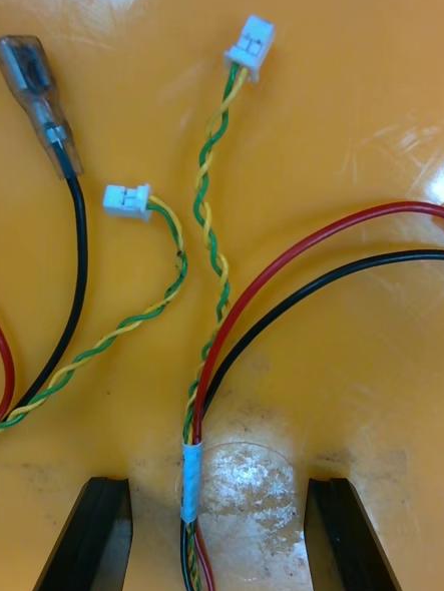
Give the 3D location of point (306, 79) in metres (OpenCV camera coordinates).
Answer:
(0.015, -0.037, 0.068)

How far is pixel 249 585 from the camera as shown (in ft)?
0.36

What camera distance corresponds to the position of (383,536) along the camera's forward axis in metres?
0.10

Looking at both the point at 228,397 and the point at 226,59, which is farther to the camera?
the point at 228,397

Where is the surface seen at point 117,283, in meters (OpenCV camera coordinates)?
(-0.021, -0.002, 0.081)

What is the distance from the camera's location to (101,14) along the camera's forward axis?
66 mm

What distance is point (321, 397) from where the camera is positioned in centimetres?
8.9

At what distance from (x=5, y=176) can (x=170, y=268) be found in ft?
0.12

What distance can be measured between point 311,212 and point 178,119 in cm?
3.0

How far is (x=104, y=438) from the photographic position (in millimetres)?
94

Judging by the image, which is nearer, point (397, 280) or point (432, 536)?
point (397, 280)

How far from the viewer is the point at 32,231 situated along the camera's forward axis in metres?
0.08

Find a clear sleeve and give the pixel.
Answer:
[33,88]

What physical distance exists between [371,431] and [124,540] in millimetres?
65

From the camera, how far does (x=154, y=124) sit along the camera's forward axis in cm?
7.1

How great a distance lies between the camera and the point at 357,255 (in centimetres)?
7.8

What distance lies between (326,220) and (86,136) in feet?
0.15
